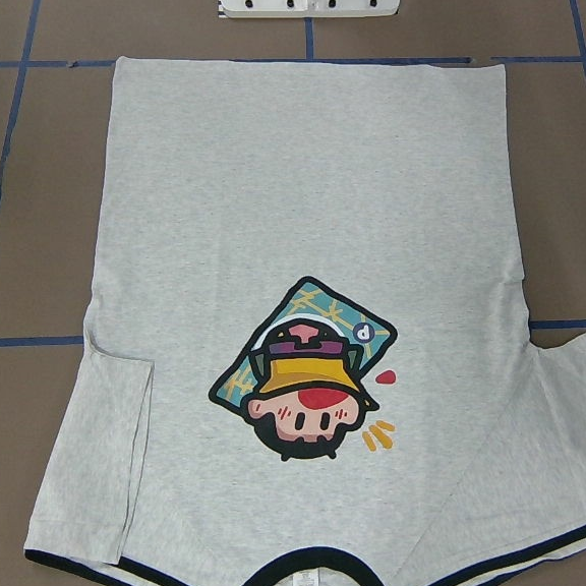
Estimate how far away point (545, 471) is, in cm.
77.9
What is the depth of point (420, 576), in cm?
72.3
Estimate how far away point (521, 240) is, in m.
0.891
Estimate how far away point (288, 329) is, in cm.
82.9
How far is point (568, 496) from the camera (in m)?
0.766
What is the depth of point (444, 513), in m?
0.752
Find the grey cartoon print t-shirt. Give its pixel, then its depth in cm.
(310, 364), 81.3 cm
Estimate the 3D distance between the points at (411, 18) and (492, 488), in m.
0.663
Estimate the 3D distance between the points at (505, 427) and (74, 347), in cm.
50.1
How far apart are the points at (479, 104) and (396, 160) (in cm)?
14.9
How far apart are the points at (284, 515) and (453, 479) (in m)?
0.187
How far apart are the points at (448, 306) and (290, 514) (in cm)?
29.4
